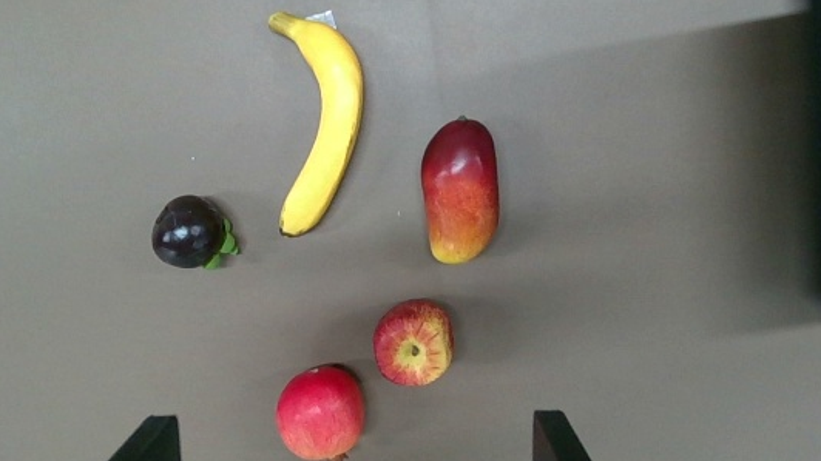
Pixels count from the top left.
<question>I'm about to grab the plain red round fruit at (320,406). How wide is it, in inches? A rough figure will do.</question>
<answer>Somewhere near 3 in.</answer>
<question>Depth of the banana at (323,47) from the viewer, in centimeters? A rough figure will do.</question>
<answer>49 cm from the camera.</answer>
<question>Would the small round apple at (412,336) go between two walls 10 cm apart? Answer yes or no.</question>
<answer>yes</answer>
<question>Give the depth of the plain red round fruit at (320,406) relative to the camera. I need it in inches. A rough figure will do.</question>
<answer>Approximately 20 in.</answer>
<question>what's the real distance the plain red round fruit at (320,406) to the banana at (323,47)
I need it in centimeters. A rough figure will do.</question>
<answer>Estimated: 30 cm.</answer>
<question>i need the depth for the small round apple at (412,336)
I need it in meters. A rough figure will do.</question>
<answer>The camera is 0.49 m from the small round apple at (412,336).</answer>
